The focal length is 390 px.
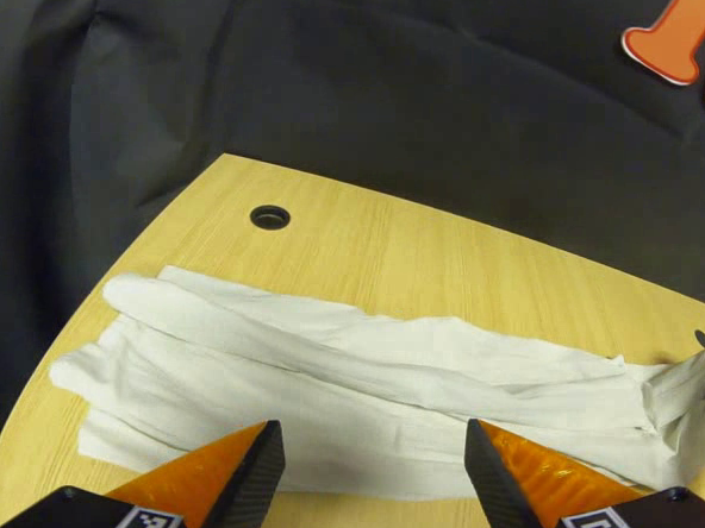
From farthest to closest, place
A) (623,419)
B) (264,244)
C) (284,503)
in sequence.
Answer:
(264,244)
(623,419)
(284,503)

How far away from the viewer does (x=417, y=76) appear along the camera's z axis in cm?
42.4

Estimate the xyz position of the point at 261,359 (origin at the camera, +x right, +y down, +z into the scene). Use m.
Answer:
(-0.085, 0.100, 0.337)

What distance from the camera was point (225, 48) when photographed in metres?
0.44

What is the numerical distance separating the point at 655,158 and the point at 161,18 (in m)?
0.72

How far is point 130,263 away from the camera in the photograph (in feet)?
1.32

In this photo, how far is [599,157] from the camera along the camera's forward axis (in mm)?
432

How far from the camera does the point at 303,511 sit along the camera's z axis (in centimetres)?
23.4

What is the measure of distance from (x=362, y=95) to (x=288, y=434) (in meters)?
0.46

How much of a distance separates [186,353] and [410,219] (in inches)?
15.38

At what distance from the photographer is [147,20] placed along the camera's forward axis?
0.36m

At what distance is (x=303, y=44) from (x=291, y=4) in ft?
0.23

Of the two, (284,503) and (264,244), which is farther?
(264,244)

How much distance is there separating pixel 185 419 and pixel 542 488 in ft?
0.95

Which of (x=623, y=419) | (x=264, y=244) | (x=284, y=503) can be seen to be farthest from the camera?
(x=264, y=244)

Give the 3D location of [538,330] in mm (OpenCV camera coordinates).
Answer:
(246, 99, 454)

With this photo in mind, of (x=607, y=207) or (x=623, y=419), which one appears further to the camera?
(x=607, y=207)

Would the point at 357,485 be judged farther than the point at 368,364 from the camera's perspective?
No

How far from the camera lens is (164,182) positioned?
566 millimetres

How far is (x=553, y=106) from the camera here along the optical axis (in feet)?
1.30

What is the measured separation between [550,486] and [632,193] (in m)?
0.56

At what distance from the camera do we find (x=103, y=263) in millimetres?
625

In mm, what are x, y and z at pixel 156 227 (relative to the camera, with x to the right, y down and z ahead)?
(-261, -56, 459)
